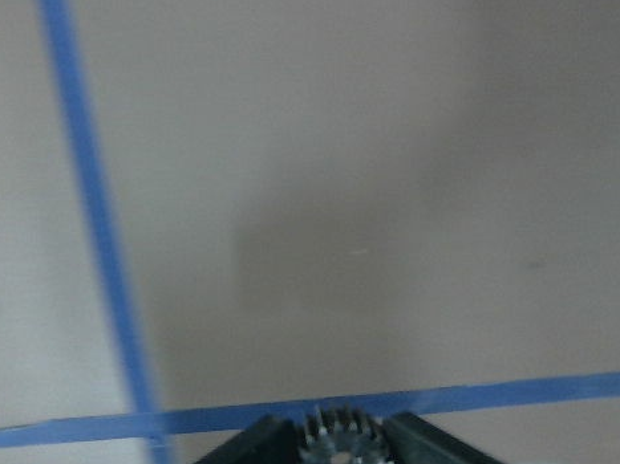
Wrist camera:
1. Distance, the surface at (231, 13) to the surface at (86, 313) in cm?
13.1cm.
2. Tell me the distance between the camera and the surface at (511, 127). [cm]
22.8cm.
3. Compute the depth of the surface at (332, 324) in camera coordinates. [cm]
24.6cm.
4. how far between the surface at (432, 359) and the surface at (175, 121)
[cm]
13.7cm.
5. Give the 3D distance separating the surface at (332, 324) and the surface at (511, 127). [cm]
10.1cm.
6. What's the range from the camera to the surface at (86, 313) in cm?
24.6cm.
